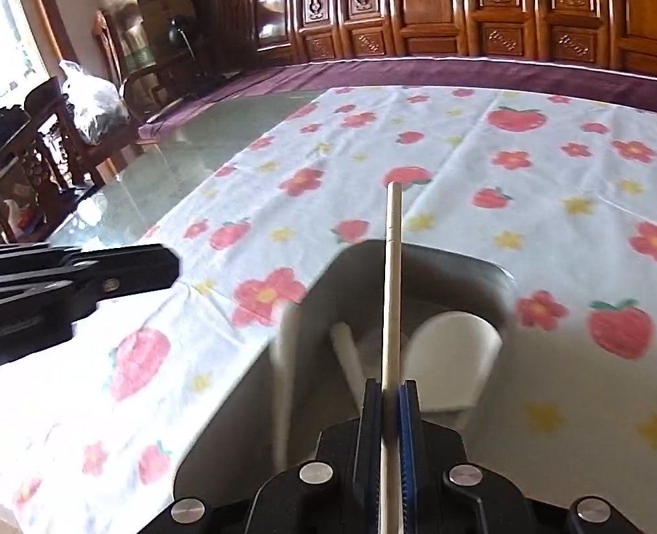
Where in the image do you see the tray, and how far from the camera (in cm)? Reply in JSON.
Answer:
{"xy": [319, 302], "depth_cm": 26.7}

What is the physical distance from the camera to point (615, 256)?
26.8 centimetres

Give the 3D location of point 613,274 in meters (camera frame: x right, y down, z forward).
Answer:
(0.213, 0.003, 0.256)

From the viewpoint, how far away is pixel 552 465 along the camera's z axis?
0.179m

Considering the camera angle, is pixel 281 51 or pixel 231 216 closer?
pixel 231 216

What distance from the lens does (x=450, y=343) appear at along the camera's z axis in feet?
0.754

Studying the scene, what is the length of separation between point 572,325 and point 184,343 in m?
0.307

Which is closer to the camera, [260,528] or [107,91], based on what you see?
[260,528]

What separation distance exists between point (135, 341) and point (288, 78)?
1.235 meters

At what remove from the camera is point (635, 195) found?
309 mm

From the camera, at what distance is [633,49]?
781 mm

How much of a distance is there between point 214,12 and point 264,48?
40.9 centimetres

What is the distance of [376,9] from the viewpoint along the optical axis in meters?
1.227

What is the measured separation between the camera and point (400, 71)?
3.604ft

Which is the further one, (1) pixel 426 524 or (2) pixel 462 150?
(2) pixel 462 150

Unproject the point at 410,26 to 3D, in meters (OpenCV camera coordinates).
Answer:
(0.243, -0.811, 1.188)

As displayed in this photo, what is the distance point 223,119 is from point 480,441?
0.789 meters

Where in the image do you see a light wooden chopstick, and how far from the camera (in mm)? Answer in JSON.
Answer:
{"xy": [392, 309], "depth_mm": 131}

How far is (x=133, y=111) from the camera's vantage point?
1.505 m
